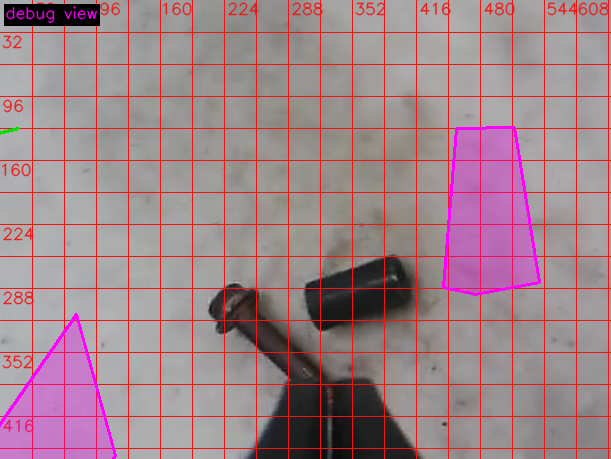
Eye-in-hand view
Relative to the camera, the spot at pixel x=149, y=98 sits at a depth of 12 inches.
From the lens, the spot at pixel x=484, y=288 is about 10 inches away.
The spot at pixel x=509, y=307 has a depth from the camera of 10 inches.
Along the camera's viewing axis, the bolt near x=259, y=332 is 11 inches out.
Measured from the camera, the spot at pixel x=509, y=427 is 10 inches away.
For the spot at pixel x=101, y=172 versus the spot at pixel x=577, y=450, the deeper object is the spot at pixel x=101, y=172.
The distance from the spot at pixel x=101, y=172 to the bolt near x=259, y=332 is 4 inches.
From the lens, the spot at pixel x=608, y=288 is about 9 inches away.
